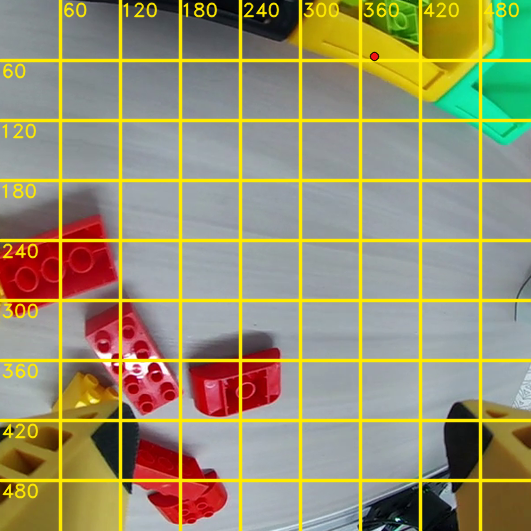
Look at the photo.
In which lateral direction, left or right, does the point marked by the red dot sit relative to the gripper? right
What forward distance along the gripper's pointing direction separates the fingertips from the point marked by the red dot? 166 millimeters
